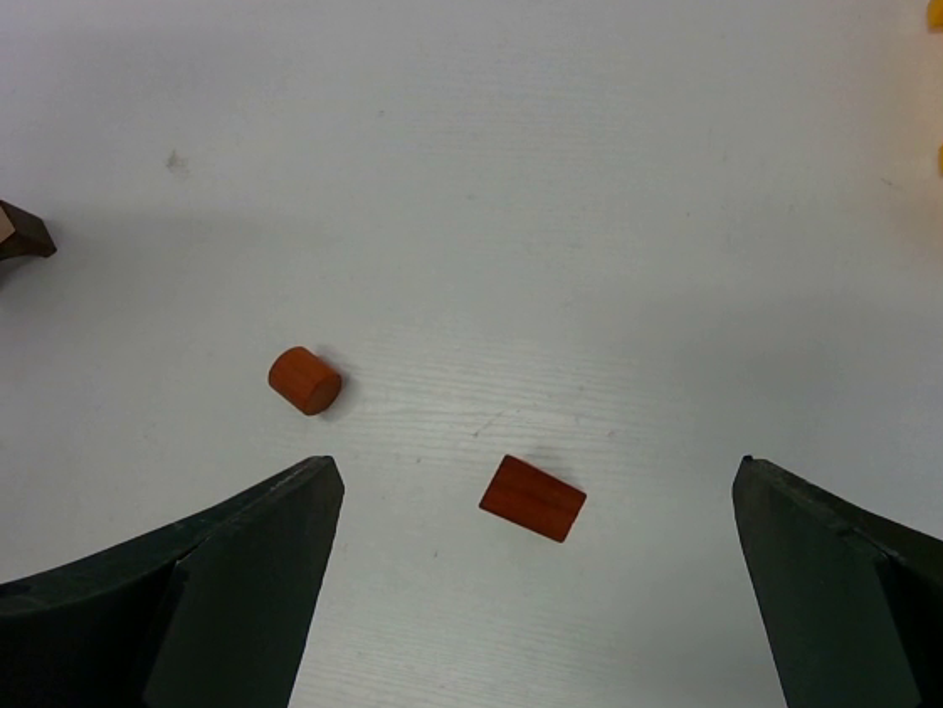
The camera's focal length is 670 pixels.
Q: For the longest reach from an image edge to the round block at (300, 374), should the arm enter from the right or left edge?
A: right
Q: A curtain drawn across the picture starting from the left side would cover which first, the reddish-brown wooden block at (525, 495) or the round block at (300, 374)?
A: the round block
